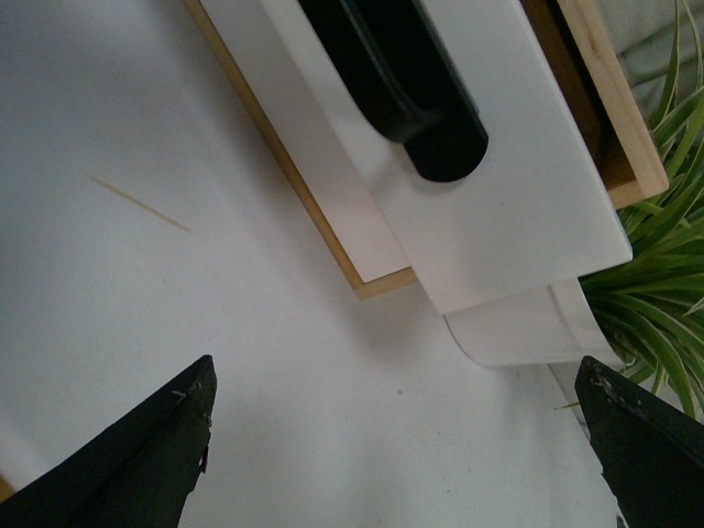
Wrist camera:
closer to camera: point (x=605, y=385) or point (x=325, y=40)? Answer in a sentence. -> Point (x=605, y=385) and point (x=325, y=40) differ in depth, and the closer of them is point (x=605, y=385).
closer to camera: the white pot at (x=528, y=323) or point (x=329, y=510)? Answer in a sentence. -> The white pot at (x=528, y=323) and point (x=329, y=510) differ in depth, and the closer of them is point (x=329, y=510).
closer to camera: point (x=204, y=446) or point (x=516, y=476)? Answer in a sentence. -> Point (x=204, y=446) and point (x=516, y=476) differ in depth, and the closer of them is point (x=204, y=446).
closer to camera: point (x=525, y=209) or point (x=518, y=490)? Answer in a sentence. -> Point (x=525, y=209) and point (x=518, y=490) differ in depth, and the closer of them is point (x=525, y=209).
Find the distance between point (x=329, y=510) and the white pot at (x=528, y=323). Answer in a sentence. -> The estimated distance from the white pot at (x=528, y=323) to point (x=329, y=510) is 220 mm.
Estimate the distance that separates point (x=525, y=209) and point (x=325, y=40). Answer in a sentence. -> The distance from point (x=525, y=209) to point (x=325, y=40) is 88 mm.
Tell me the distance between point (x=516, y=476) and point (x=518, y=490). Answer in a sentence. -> A string stretched from point (x=516, y=476) to point (x=518, y=490) would measure 12 mm.
